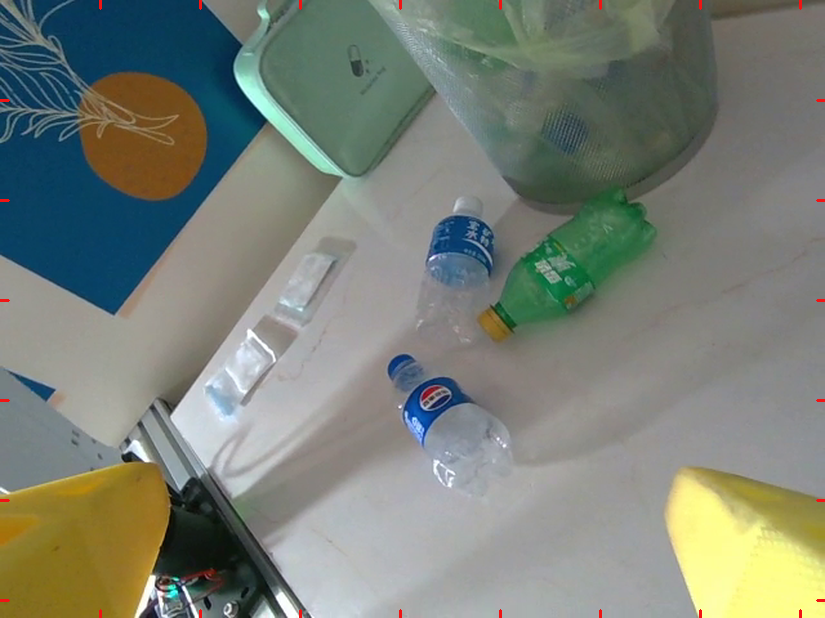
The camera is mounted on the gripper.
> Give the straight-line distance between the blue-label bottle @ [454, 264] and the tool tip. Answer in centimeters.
39.2 cm.
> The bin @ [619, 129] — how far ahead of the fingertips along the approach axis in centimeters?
35.4 cm.
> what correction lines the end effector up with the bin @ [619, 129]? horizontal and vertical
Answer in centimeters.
Right 16.1 cm; up 2.0 cm.
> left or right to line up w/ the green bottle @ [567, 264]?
Right.
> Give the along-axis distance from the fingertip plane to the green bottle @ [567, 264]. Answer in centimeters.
30.6 cm.
